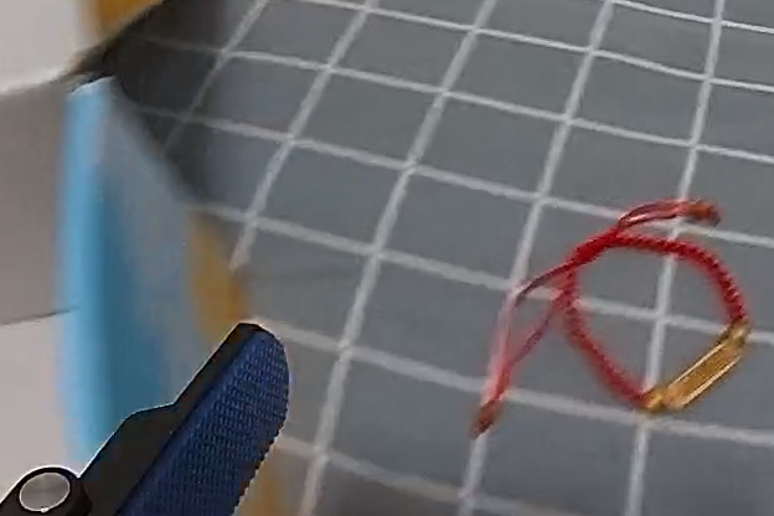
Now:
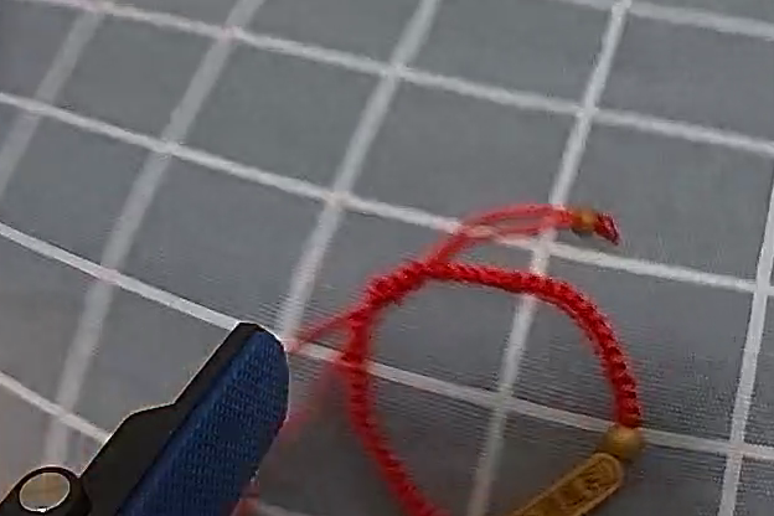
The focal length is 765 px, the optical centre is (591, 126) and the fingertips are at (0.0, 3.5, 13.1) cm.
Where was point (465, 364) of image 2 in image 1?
[636, 295]
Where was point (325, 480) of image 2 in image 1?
[555, 371]
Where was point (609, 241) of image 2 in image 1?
[715, 221]
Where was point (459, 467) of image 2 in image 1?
[638, 356]
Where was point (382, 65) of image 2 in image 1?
[557, 115]
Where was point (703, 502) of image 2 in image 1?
out of view
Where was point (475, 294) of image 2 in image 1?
[638, 254]
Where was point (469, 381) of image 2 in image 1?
[640, 305]
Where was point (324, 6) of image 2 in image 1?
[507, 76]
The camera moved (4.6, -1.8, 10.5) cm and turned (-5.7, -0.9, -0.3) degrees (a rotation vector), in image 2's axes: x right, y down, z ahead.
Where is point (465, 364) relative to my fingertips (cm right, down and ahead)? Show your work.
Same point in image 1: (636, 295)
Lens distortion: small
Without the rotation = (636, 295) rotated by (5.7, 0.9, 0.3) degrees = (647, 217)
Disparity in x = 647 - 465 = 182 px
Pixels from centre = 647 - 591 = 56 px
Depth = (focal length × move right - pixels from centre × move ahead) / disparity = (765 × 4.6 - 56 × 10.5) / 182 = (3519 - 588) / 182 = 2931 / 182 = 16.1 cm
Right of the camera ≈ -2.8 cm
Down from the camera ≈ 5.2 cm
Offset = (right, down, depth) - fingertips = (-2.8, 5.2, 16.1) - (0.0, 3.5, 13.1) = (-2.8, 1.7, 3.0) cm
If I closed now, would that point be between the fingertips? no
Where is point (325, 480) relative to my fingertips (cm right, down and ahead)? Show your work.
Same point in image 1: (555, 371)
Lens distortion: too large to triangulate
Estimated depth ≈ 14.0 cm
Right of the camera ≈ -5.5 cm
Down from the camera ≈ 7.4 cm
Offset = (right, down, depth) - fingertips = (-5.5, 7.4, 14.0) - (0.0, 3.5, 13.1) = (-5.5, 3.9, 0.9) cm
If I closed now, would that point be between the fingertips? no
